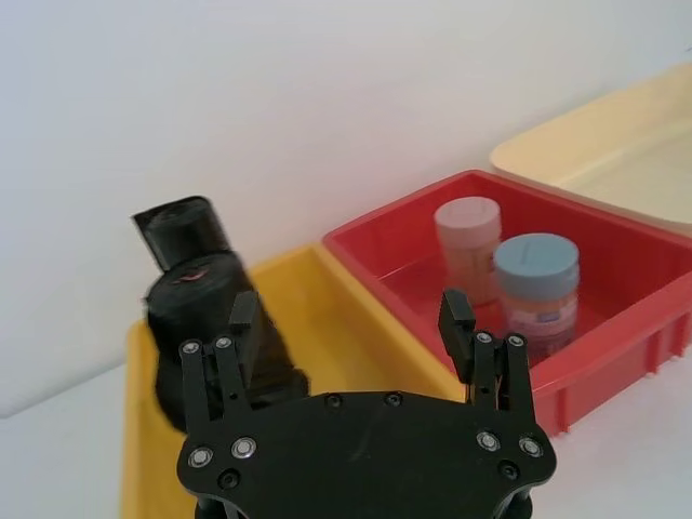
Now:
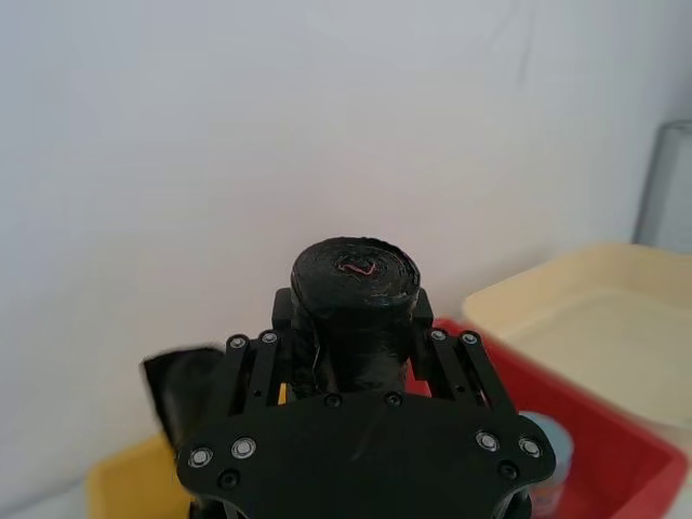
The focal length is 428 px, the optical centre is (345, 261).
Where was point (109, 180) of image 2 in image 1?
[59, 112]
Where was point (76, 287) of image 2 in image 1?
[62, 216]
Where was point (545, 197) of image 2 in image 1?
[553, 44]
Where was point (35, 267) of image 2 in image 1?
[20, 203]
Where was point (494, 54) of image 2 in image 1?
out of view
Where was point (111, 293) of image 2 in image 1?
[96, 217]
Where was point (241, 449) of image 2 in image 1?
on the gripper
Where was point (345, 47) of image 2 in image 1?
out of view
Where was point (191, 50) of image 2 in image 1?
out of view
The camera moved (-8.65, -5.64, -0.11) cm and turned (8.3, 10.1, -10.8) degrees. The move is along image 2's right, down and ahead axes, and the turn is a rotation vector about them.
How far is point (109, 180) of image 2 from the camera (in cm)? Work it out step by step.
Same point in image 1: (59, 112)
Lens distortion: small
Without the rotation = (59, 112) rotated by (-8.3, -10.1, 10.8) degrees = (-14, 101)
Shift in x = -14 - 109 = -123 px
Pixels from centre = -14 - 345 = -359 px
Depth = (focal length * move right - pixels from centre * move ahead) / shift = (428 * (-8.65) - (-359) * (-0.11)) / (-123) = (-3702.2 - 39.49) / (-123) = -3741.69 / (-123) = 30.4 cm
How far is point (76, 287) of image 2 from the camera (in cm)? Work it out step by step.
Same point in image 1: (62, 216)
Lens distortion: small
Without the rotation = (62, 216) rotated by (-8.3, -10.1, 10.8) degrees = (-46, 209)
Shift in x = -46 - 76 = -122 px
Pixels from centre = -46 - 345 = -391 px
Depth = (focal length * move right - pixels from centre * move ahead) / shift = (428 * (-8.65) - (-391) * (-0.11)) / (-122) = (-3702.2 - 43.01) / (-122) = -3745.21 / (-122) = 30.7 cm
